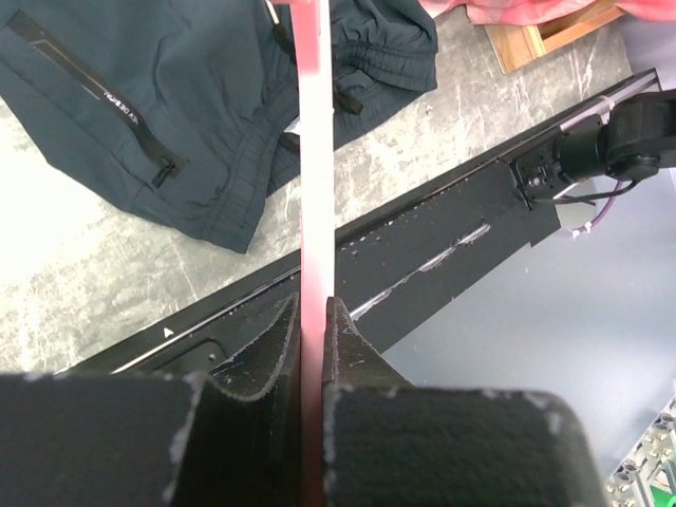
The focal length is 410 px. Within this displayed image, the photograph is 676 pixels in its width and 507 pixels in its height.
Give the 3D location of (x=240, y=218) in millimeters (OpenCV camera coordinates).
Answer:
(-76, -30, 329)

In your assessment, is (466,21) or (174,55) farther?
(466,21)

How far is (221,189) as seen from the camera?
31.6 cm

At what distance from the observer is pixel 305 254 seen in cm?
12.0

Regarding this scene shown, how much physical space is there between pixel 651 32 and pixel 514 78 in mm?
321

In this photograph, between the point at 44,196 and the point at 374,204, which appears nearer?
the point at 44,196

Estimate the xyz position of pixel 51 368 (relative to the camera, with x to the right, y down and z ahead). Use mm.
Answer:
(-216, 85, 309)

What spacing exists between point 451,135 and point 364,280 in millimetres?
206

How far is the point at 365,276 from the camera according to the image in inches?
16.77

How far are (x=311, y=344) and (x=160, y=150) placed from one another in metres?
0.255

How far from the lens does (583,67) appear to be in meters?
0.598

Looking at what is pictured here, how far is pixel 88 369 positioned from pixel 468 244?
0.401 metres

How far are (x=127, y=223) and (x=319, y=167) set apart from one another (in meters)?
0.269

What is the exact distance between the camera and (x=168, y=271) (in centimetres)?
34.6

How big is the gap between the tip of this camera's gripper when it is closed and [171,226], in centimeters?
21.0

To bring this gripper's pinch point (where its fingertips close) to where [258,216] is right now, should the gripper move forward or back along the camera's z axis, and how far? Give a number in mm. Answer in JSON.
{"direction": "forward", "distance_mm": 184}

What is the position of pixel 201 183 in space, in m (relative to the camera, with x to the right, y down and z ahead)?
(-0.100, -0.054, 0.306)

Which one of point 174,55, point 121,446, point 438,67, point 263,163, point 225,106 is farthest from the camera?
point 438,67

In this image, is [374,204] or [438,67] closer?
[374,204]

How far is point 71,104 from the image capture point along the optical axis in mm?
301

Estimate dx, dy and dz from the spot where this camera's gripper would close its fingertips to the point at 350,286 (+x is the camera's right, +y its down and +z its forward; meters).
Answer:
(0.020, 0.013, 0.268)

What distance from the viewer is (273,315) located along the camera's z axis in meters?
0.383

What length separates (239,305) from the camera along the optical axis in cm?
37.1

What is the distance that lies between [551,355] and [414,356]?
0.229m

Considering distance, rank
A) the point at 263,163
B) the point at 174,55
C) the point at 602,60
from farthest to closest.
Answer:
the point at 602,60
the point at 263,163
the point at 174,55

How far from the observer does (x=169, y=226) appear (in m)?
0.318

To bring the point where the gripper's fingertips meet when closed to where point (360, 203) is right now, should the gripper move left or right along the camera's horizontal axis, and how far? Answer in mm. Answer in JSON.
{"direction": "right", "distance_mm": 31}
